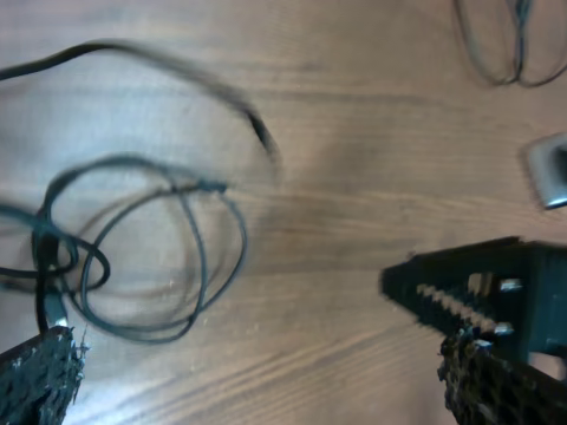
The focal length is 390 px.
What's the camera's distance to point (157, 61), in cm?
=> It's about 28.8 centimetres away.
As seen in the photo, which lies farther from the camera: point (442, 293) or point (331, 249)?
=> Point (331, 249) is the farther one.
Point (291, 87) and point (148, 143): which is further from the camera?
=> Point (291, 87), I'd say.
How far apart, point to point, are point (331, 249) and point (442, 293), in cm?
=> Somewhere around 20.2 centimetres.
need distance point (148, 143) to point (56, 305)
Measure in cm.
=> approx 13.5 centimetres
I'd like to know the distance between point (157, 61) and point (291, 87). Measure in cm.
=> Best guess: 12.5 centimetres.
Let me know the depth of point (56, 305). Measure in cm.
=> 26.3 centimetres or so.
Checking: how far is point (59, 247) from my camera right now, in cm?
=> About 26.1 centimetres from the camera.
